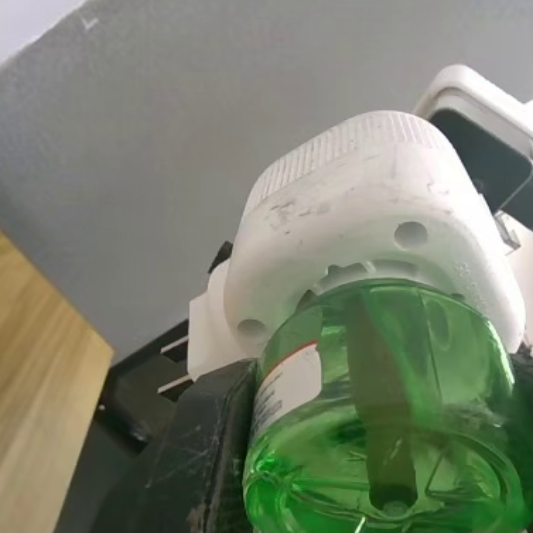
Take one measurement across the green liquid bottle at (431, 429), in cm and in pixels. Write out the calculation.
True size: about 3.8 cm
Edges: (253, 429), (532, 429)
Size in the image = 532 - 253 = 279 px
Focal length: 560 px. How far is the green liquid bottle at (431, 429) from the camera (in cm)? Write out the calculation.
Distance from the camera = focal length * true size / size in the image = 560 * 3.8 / 279 = 7.6 cm
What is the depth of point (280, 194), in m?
0.105
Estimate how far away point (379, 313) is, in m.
0.083
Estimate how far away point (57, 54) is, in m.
0.597
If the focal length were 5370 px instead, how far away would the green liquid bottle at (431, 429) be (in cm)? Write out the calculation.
Distance from the camera = focal length * true size / size in the image = 5370 * 3.8 / 279 = 73.1 cm
